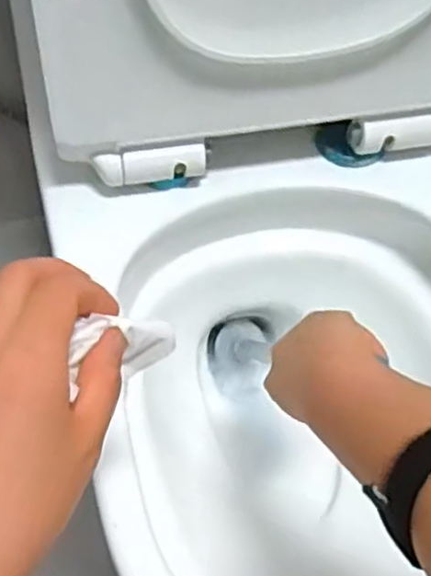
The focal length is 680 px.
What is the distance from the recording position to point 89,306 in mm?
282

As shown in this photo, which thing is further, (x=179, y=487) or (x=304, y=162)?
(x=304, y=162)

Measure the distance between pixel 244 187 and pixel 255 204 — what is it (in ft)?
0.07

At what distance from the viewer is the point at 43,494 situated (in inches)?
9.04

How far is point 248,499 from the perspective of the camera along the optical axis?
621 millimetres

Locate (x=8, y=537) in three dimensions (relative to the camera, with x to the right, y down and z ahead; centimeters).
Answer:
(-7.2, 8.6, 22.0)

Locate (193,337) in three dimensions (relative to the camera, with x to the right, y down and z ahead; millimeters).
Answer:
(-24, 50, 671)

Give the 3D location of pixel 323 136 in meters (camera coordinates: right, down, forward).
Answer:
(0.087, -0.124, 0.631)

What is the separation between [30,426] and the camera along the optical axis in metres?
0.23

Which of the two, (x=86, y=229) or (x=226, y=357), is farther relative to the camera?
(x=226, y=357)

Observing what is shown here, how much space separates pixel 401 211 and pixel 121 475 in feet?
1.09

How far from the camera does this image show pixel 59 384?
0.24m

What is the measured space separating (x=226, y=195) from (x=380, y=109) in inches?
5.28

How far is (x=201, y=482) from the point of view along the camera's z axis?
588 millimetres

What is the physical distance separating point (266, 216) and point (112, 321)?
14.58 inches

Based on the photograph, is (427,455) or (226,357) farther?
(226,357)

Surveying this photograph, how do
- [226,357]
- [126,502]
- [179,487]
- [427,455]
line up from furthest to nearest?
[226,357]
[179,487]
[126,502]
[427,455]

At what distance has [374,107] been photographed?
586 mm

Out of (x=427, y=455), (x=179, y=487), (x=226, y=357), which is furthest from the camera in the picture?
(x=226, y=357)

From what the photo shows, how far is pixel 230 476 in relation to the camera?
2.074 feet

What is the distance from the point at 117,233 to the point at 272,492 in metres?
0.28

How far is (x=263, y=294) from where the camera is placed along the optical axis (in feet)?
2.21

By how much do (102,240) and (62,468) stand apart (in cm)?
34.6
